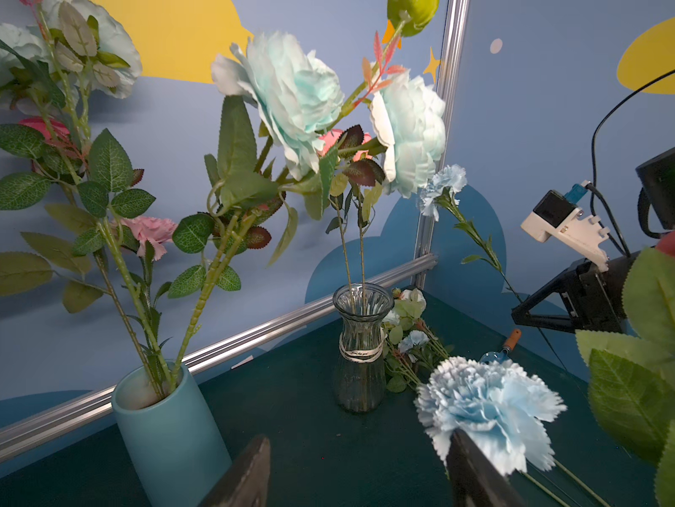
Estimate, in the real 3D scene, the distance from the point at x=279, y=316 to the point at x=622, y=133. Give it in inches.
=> approximately 27.4 in
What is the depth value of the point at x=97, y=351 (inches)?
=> approximately 17.9 in
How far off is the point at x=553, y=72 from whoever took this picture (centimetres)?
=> approximately 50.2 cm
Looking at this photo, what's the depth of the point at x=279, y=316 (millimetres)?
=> approximately 615 mm
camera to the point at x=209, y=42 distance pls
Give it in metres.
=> approximately 0.414 m
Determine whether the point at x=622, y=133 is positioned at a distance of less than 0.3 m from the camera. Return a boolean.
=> false
